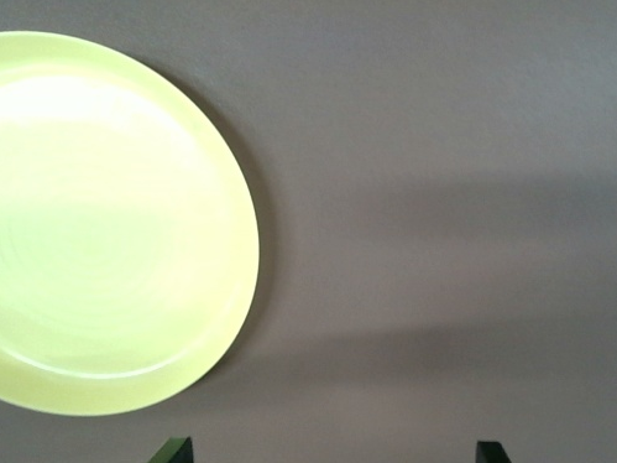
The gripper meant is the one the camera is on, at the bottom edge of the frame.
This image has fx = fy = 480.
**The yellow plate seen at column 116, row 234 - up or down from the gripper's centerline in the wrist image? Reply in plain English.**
The gripper should go up.

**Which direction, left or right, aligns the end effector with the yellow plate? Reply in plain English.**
Confirmed: left.

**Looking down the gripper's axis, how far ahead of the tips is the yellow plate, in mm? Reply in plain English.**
Approx. 92 mm.

